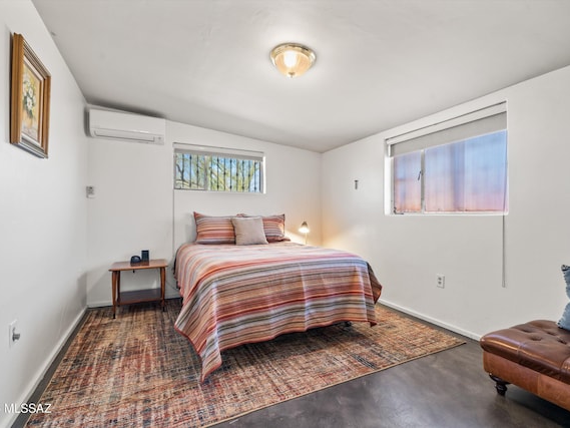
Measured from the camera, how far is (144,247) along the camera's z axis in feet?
11.7

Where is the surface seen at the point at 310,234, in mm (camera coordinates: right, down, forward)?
(409, 326, 4645)

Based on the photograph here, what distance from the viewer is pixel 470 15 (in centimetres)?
157

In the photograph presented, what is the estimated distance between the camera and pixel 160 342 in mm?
2387

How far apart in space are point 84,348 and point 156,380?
871 mm

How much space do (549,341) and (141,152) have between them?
4.10 m

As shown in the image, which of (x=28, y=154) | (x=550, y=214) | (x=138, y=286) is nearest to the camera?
(x=28, y=154)

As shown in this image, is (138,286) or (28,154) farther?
(138,286)

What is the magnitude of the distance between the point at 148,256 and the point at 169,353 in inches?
60.4

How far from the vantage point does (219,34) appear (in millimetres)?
1923

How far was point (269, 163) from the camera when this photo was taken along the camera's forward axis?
4.40 m

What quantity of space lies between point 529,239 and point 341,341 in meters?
1.66

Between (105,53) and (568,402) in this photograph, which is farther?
(105,53)

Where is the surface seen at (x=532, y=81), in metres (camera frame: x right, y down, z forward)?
(1.85, -0.99, 2.13)

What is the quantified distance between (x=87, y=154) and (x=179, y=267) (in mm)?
1674

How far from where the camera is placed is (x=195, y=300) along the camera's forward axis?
204cm

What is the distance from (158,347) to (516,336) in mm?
2481

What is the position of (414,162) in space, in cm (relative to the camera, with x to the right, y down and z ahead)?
(147, -58, 323)

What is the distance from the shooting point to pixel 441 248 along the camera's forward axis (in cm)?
279

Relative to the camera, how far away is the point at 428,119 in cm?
295

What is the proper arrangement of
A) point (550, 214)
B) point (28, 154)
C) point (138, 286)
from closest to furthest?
point (28, 154) < point (550, 214) < point (138, 286)

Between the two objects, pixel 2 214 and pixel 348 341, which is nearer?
pixel 2 214

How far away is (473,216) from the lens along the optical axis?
2526 mm
